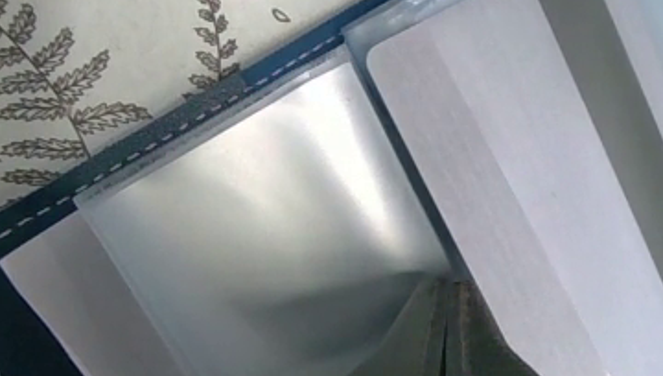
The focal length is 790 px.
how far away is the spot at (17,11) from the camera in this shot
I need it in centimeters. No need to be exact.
13 centimeters
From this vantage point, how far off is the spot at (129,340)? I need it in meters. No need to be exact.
0.13 meters
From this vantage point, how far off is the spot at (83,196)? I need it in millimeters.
129 millimeters
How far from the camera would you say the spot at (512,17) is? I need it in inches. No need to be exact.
6 inches
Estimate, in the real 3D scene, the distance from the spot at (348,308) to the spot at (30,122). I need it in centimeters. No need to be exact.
6 centimeters
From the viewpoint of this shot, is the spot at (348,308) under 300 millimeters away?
yes
